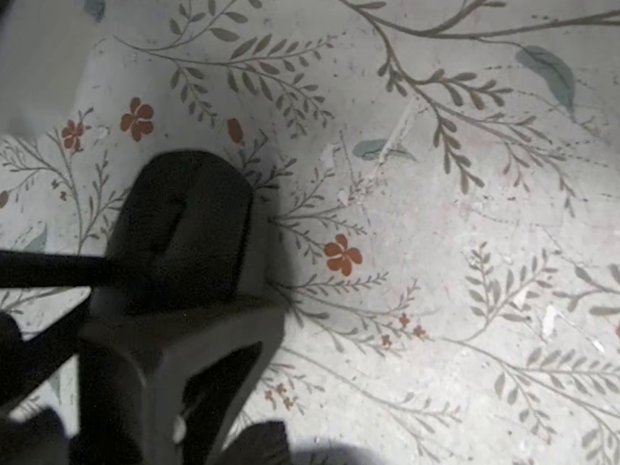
the spot at pixel (488, 463) camera range = 20.0 cm
true distance the spot at pixel (412, 37) to the spot at pixel (449, 398) = 11.8 cm
estimated depth of the spot at pixel (508, 96) = 17.7 cm
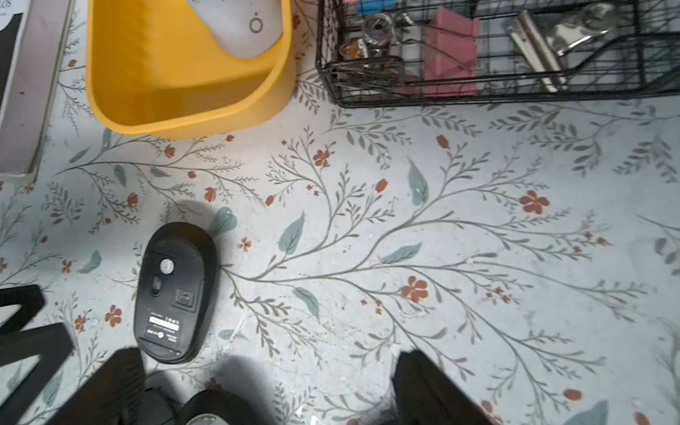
the spot at pixel (442, 347) camera range = 25.5 cm
true distance the spot at pixel (142, 39) to the spot at pixel (63, 18) = 11.2 cm
estimated depth of the spot at pixel (142, 39) = 27.8 cm
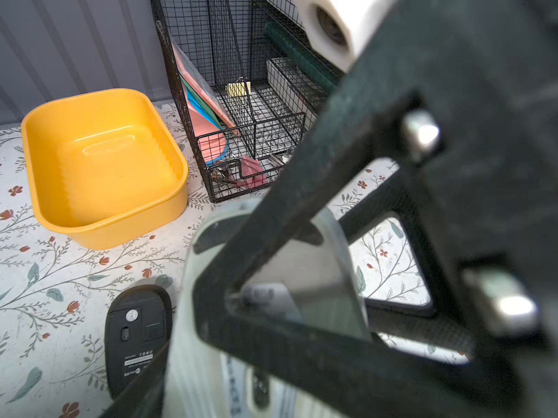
the spot at pixel (152, 381) camera range = 6.0 cm
true distance the spot at pixel (152, 381) to the spot at pixel (90, 185) = 37.2 cm
estimated depth of the spot at pixel (153, 255) = 29.3 cm
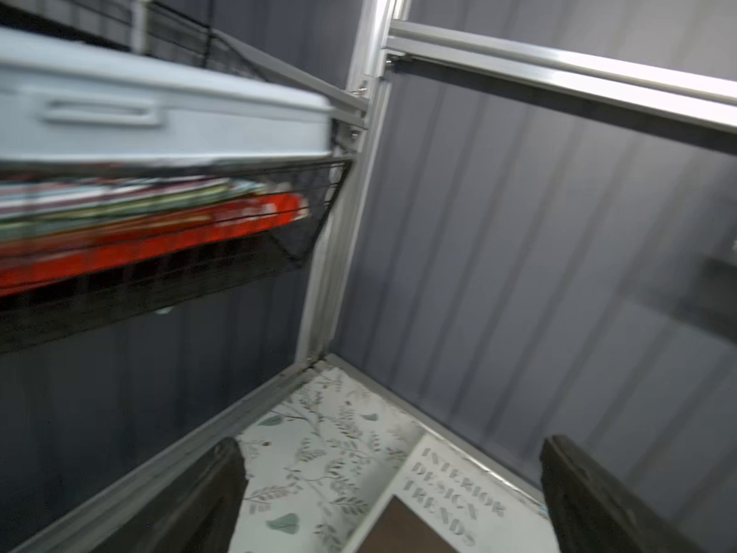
the spot at pixel (127, 398) camera range = 32.0 cm
true distance the spot at pixel (113, 122) to the spot at pixel (127, 398) = 31.9 cm
estimated depth of the spot at pixel (149, 72) = 10.2 cm
